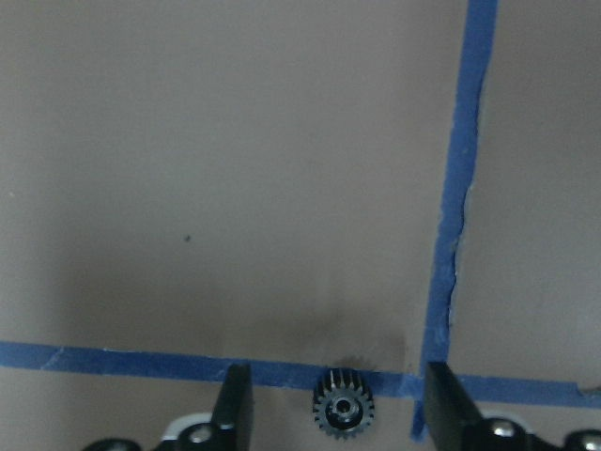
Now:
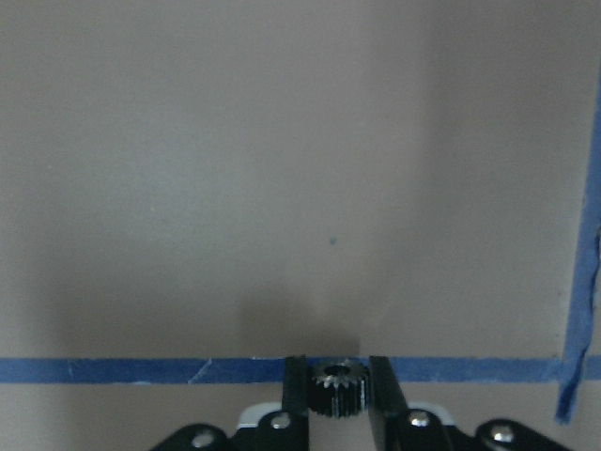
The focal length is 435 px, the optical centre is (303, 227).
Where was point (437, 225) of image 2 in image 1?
[292, 229]
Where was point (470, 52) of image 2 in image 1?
[327, 59]
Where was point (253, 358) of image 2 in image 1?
[105, 350]
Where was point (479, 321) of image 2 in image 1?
[333, 330]
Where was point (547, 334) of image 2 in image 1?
[403, 348]
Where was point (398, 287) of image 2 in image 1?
[252, 289]
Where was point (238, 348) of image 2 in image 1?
[91, 338]
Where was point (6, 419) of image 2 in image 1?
out of view
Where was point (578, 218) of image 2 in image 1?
[435, 233]
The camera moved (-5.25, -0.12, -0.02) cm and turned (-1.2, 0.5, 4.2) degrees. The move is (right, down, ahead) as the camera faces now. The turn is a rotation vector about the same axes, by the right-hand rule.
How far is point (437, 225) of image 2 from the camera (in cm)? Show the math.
Same point in image 1: (292, 229)
Lens distortion: small
Corrected for the turn = (292, 229) rotated by (1.2, -0.5, -4.2) degrees = (288, 221)
Disparity in x = 288 - 437 = -149 px
Pixels from centre = 288 - 303 = -15 px
Depth = (focal length × move right - pixels from centre × move ahead) / disparity = (435 × (-5.25) - (-15) × (-0.02)) / (-149) = (-2283.75 - 0.3) / (-149) = -2284.05 / (-149) = 15.3 cm
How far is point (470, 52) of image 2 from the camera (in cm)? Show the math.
Same point in image 1: (327, 59)
Lens distortion: small
Corrected for the turn = (327, 59) rotated by (1.2, -0.5, -4.2) degrees = (311, 47)
Disparity in x = 311 - 470 = -159 px
Pixels from centre = 311 - 303 = 8 px
Depth = (focal length × move right - pixels from centre × move ahead) / disparity = (435 × (-5.25) - 8 × (-0.02)) / (-159) = (-2283.75 - (-0.16)) / (-159) = -2283.59 / (-159) = 14.4 cm
